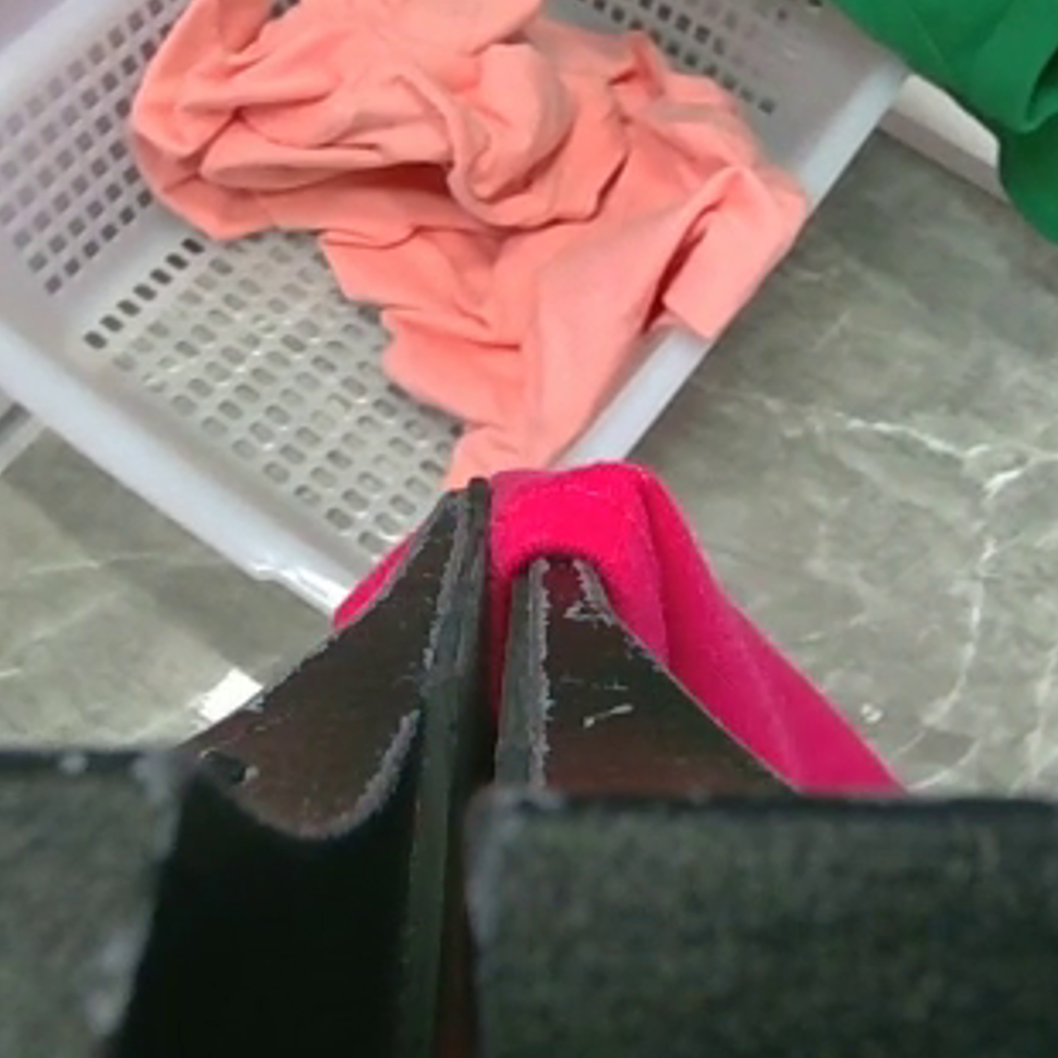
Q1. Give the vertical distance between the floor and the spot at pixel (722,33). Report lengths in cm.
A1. 4.3

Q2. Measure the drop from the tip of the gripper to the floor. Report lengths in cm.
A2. 35.8

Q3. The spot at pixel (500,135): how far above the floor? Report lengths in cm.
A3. 6.9

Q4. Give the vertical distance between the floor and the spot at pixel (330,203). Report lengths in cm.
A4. 2.4

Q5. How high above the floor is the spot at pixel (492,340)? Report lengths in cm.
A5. 3.0

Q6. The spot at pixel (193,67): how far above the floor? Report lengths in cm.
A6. 7.0

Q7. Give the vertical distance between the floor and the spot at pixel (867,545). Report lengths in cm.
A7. 0.0

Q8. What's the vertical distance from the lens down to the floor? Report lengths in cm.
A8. 49.9

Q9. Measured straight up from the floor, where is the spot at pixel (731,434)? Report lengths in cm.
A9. 0.0

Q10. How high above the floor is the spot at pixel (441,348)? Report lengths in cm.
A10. 2.3

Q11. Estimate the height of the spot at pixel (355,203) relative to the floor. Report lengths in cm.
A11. 2.5

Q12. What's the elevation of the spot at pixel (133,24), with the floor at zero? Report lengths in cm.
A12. 8.6

